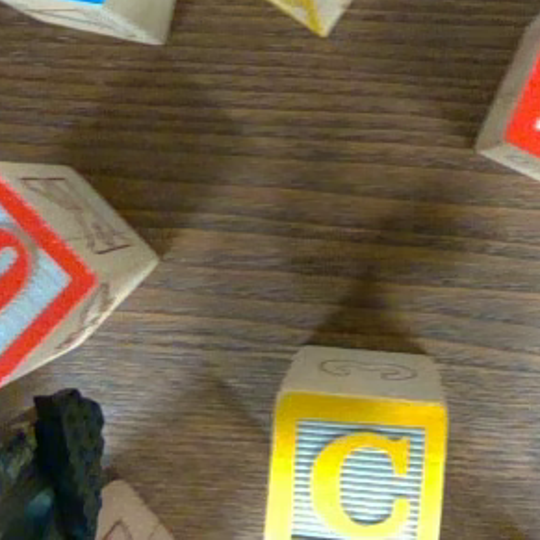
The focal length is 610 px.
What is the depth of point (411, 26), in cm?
12.9
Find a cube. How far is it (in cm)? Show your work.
Pixel: (360, 420)
Edge pixels: (273, 441), (443, 454)
Size in pixels = √((443 − 273)² + (454 − 441)²) = 170 px
Real size ≈ 2.9 cm
Distance = focal length × real size / size in pixels = 610 × 2.9 / 170 = 10.4 cm
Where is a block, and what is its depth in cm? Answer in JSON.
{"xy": [23, 260], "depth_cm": 10.5}
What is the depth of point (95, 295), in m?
0.110
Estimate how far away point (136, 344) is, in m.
0.135
